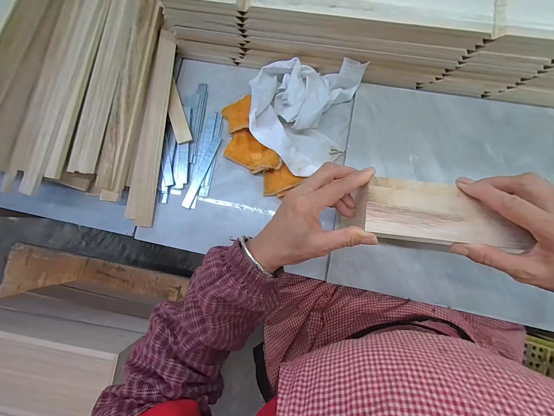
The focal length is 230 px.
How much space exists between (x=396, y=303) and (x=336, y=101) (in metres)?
0.32

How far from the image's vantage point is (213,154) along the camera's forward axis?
13.90 inches

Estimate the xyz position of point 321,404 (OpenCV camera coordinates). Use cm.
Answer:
(3.3, 14.4, 17.2)

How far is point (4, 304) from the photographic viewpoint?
39.1cm

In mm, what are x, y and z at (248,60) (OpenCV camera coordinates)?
(-43, -223, 352)

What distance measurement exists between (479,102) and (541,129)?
97 mm

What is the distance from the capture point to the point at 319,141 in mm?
355

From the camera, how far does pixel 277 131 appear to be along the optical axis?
0.33 metres

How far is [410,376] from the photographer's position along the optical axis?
172mm

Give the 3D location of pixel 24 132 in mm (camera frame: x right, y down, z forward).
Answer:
(-321, -97, 297)

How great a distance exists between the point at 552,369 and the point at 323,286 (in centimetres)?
81.1

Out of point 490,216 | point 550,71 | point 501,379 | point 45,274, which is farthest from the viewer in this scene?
point 45,274

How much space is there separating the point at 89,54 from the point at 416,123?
0.46m

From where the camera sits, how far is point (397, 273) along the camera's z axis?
32.5cm

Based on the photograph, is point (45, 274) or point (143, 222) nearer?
point (143, 222)

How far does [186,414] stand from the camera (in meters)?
0.21

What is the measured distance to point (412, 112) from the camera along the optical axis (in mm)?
348

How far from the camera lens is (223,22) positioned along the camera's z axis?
0.945 ft

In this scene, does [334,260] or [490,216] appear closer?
[490,216]

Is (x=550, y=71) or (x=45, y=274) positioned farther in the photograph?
(x=45, y=274)

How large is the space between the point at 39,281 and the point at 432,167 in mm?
882

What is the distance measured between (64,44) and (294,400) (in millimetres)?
483

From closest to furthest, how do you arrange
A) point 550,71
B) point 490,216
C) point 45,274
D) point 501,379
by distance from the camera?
point 501,379 → point 490,216 → point 550,71 → point 45,274
